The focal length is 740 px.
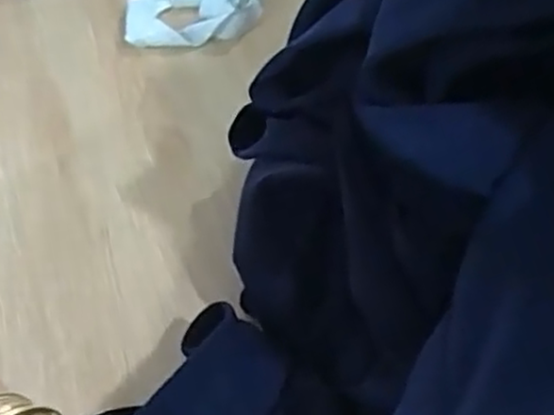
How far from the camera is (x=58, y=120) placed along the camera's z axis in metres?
0.556

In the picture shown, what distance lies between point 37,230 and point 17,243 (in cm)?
1.6

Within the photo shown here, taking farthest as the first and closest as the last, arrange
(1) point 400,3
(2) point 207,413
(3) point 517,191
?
(2) point 207,413 → (1) point 400,3 → (3) point 517,191

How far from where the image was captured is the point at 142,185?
50.5 cm

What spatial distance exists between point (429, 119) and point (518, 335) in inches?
3.21

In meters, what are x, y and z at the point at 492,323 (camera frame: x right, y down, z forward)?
(0.073, 0.039, 0.253)

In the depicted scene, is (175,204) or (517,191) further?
(175,204)

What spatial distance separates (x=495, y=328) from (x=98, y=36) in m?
0.455

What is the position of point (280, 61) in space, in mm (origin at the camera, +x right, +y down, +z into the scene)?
(1, -64, 325)

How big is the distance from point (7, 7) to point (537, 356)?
564 millimetres

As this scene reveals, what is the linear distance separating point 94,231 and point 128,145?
75 mm

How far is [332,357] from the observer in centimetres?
36.1

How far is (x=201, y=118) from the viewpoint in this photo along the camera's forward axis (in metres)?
0.543

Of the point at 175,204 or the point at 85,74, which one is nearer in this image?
the point at 175,204

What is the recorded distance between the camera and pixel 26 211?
50.5 centimetres

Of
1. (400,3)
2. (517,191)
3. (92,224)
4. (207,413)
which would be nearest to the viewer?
(517,191)

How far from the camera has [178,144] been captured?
20.88 inches

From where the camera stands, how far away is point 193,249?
1.536 ft

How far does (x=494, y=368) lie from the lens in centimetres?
25.1

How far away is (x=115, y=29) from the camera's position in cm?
60.0

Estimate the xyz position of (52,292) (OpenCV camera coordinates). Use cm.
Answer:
(-14.0, 5.3, 45.2)

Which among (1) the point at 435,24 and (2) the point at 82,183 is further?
(2) the point at 82,183
